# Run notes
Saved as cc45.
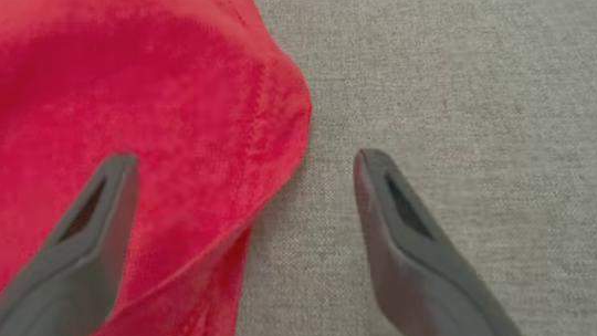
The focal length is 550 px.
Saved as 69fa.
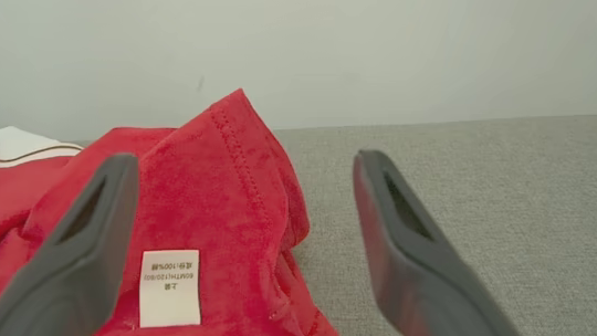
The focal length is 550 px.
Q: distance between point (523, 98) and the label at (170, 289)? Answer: Somewhere around 51.2 cm.
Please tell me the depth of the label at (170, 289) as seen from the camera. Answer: 23.2 cm, roughly.
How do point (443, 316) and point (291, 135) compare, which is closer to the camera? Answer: Point (443, 316), by the look of it.
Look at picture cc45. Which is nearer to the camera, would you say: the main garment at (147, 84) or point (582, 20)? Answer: That would be the main garment at (147, 84).
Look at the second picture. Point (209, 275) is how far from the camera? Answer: It's roughly 23.9 cm from the lens.
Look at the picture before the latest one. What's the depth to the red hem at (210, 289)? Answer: About 12.8 cm from the camera.
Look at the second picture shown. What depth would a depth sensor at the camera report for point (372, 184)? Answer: It's about 10.1 cm away.
